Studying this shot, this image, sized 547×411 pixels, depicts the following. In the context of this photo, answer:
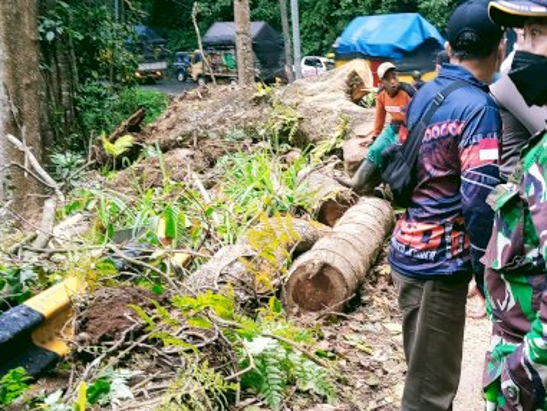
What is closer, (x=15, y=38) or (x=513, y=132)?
(x=513, y=132)

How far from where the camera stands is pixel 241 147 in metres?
10.4

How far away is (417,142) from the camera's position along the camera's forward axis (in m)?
3.56

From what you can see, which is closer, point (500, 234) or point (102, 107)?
point (500, 234)

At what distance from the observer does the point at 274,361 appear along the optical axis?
4361mm

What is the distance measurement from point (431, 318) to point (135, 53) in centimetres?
1330

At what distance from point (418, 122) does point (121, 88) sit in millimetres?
11118

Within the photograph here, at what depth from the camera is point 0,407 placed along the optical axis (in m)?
3.53

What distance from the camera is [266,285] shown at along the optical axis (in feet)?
19.1

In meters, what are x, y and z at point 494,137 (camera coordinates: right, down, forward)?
(0.97, -0.30, 3.34)

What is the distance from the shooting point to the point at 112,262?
4720 mm

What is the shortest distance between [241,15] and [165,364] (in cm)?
1367

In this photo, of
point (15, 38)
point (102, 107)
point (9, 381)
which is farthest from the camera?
point (102, 107)

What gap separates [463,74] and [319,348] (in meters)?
2.47

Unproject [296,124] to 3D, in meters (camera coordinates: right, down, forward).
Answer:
(0.32, -1.11, 10.70)

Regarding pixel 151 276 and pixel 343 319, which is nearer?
pixel 151 276

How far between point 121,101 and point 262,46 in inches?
701

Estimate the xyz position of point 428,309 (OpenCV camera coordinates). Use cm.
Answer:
(72, 48, 351)

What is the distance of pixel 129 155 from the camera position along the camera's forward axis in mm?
11236

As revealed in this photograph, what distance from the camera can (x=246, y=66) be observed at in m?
16.5

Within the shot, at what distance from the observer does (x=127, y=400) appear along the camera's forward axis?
335cm

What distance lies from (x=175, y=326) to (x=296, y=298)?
7.85 ft

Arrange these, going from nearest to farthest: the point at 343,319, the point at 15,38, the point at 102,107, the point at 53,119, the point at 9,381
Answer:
the point at 9,381
the point at 343,319
the point at 15,38
the point at 53,119
the point at 102,107
